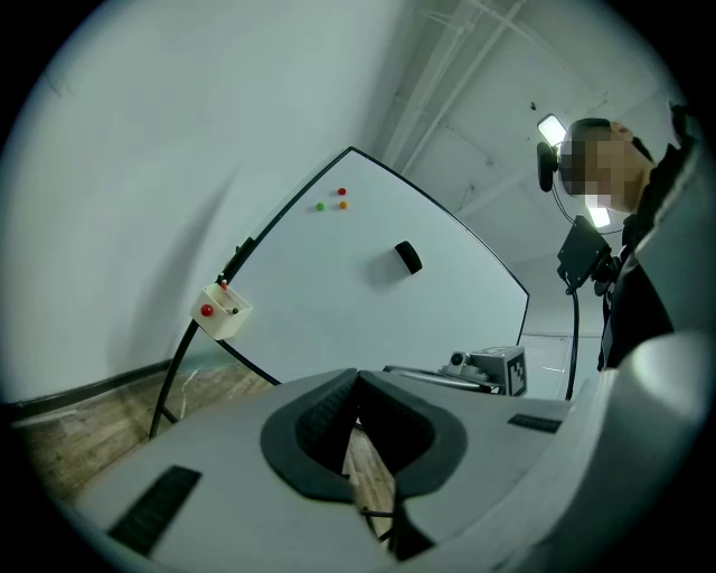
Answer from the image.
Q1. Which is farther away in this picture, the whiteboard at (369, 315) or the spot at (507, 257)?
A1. The spot at (507, 257)

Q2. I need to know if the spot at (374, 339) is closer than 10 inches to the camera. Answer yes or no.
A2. No

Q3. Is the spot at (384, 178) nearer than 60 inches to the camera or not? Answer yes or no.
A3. Yes

